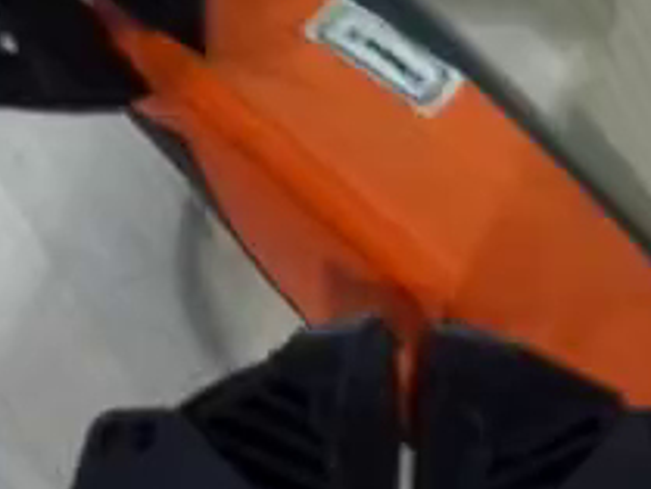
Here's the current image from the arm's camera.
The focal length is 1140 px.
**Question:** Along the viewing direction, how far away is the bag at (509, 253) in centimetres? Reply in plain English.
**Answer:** Roughly 23.2 cm from the viewpoint.

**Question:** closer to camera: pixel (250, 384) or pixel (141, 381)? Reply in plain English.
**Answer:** Going with pixel (250, 384).

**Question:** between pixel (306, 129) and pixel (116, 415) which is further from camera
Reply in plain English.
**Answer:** My answer is pixel (306, 129).

